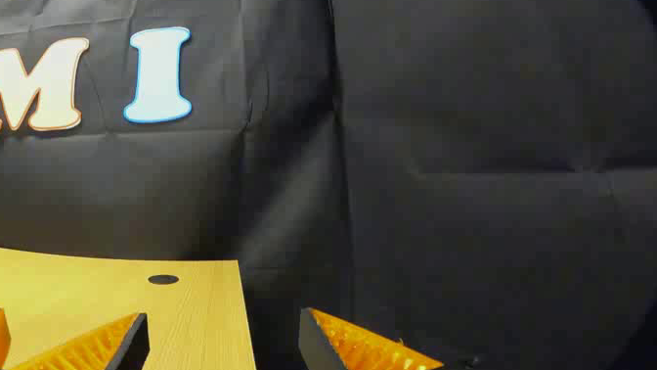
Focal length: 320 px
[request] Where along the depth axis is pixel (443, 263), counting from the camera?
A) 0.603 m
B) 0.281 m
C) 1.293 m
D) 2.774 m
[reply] A
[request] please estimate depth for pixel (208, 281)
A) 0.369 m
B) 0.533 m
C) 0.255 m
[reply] B
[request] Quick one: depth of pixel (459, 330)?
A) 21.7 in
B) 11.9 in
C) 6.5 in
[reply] A
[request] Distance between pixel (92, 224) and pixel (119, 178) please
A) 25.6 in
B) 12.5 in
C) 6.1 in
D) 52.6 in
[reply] C
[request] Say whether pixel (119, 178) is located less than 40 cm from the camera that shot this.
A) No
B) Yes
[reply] A
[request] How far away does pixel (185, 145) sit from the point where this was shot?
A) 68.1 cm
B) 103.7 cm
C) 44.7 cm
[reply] A
